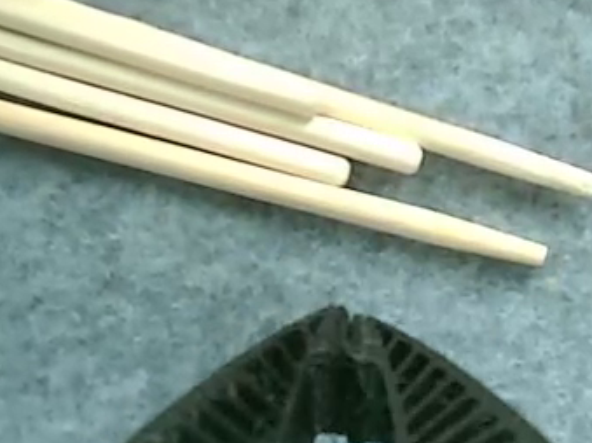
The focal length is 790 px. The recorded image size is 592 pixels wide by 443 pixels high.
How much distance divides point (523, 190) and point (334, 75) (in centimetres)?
4.1

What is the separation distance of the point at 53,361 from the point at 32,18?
0.06 meters

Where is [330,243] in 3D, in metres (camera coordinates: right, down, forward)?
(0.006, 0.004, 0.144)

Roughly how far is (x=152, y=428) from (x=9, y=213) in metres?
0.07

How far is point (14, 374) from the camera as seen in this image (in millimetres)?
147

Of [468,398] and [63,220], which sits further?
[63,220]

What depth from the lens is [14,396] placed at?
14.6cm

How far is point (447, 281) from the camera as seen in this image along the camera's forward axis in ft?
0.46

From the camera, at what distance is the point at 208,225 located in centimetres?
14.7

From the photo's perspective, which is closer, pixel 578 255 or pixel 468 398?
pixel 468 398

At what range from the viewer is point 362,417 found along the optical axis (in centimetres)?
11.3

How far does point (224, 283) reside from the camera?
145 mm

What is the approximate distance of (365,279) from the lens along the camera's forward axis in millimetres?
142

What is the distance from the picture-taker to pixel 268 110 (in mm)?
142

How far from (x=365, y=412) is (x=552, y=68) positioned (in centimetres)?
7.4

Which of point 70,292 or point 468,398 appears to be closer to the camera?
point 468,398

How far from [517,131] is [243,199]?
52mm

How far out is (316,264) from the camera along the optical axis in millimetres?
143

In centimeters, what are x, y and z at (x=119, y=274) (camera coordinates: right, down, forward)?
(-3.1, 0.9, 14.7)

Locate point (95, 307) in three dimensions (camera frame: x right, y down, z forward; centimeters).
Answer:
(-3.5, 1.5, 14.7)
